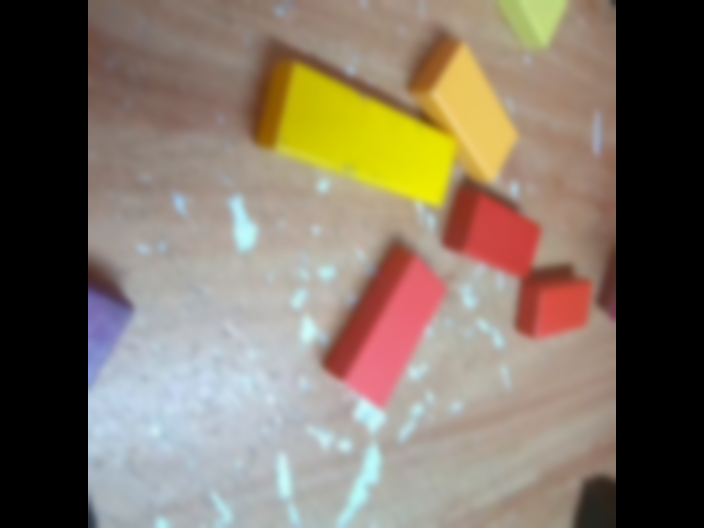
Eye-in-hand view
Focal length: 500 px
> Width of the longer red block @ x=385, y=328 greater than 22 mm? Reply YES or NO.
YES
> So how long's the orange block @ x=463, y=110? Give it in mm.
approximately 64 mm
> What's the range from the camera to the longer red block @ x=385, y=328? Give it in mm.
approximately 214 mm
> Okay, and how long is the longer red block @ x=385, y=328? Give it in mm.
approximately 60 mm
